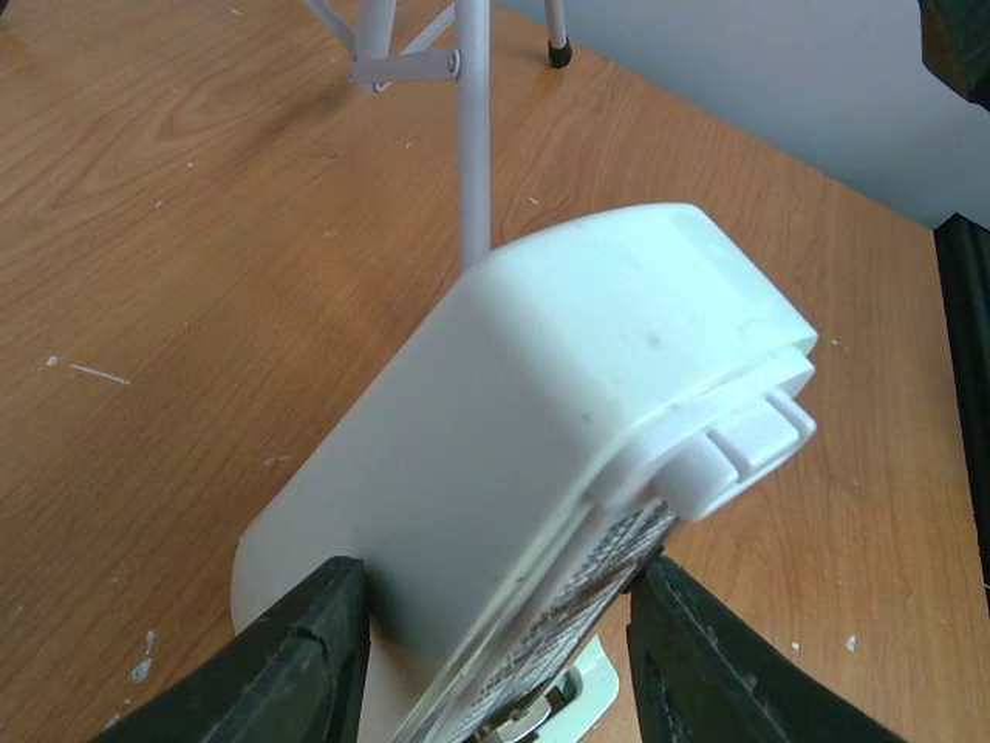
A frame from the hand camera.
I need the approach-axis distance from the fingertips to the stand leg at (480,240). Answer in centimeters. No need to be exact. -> 17 centimetres in the pointing direction.
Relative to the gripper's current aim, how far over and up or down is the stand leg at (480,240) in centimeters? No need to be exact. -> 1 centimetre left and 2 centimetres up, roughly.
